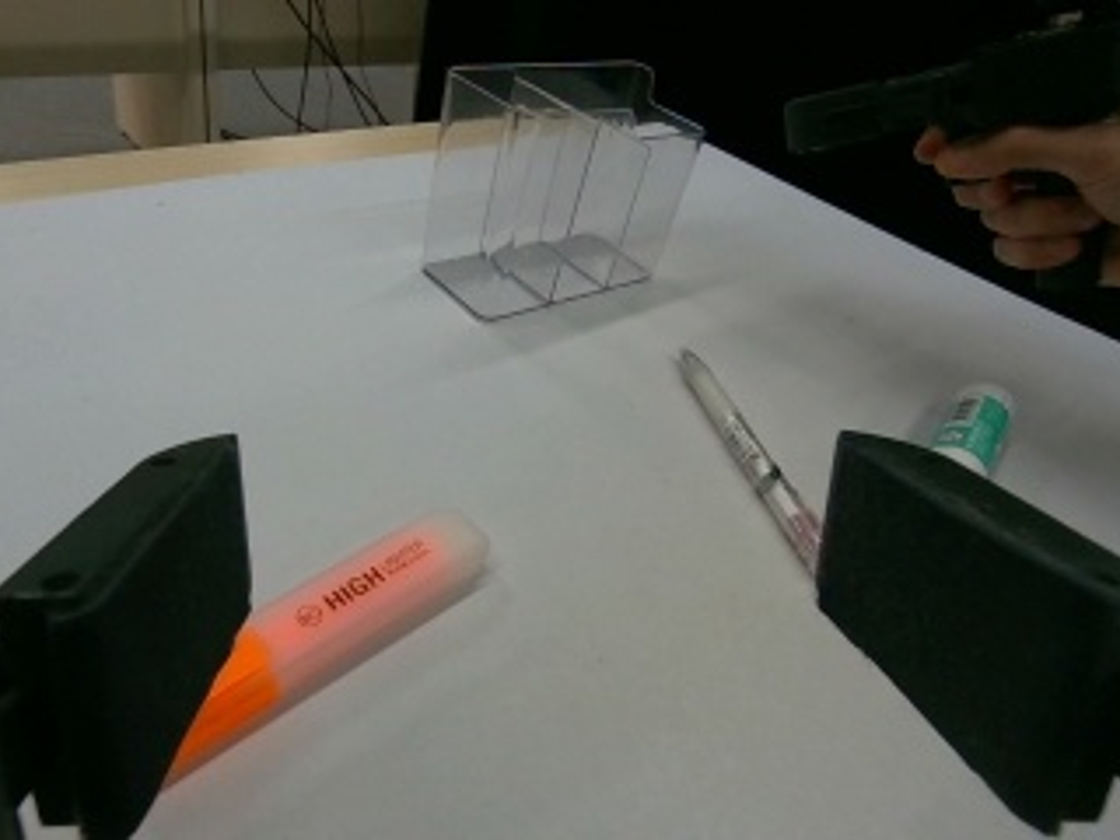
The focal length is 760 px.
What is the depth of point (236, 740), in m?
0.195
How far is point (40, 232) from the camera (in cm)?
36.9
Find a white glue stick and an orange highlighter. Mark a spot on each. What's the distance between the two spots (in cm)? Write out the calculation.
White glue stick: at (964, 425), depth ≈ 32.6 cm
Orange highlighter: at (348, 614), depth ≈ 21.7 cm
Gap across the image ≈ 25.3 cm
Depth gap = 32.6 - 21.7 = 10.9 cm
Total distance = sqrt(gap across the image^2 + depth gap^2) = sqrt(25.3^2 + 10.9^2) = 27.5 cm
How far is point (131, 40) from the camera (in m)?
1.541
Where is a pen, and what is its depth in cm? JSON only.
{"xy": [750, 456], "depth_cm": 31.7}
